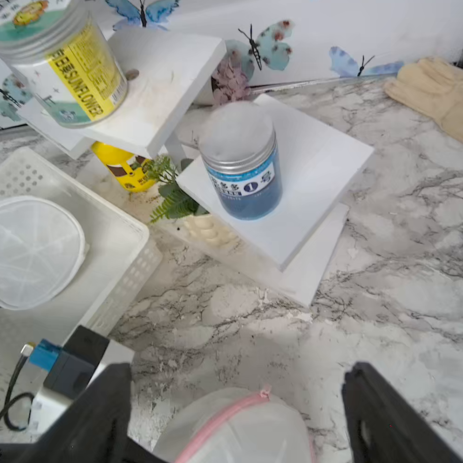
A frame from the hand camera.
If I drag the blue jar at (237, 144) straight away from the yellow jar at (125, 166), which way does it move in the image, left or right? right
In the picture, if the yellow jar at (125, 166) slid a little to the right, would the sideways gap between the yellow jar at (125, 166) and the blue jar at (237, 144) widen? no
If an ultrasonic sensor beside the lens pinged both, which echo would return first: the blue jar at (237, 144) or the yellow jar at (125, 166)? the blue jar
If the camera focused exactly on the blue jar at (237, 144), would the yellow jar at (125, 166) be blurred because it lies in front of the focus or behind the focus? behind the focus
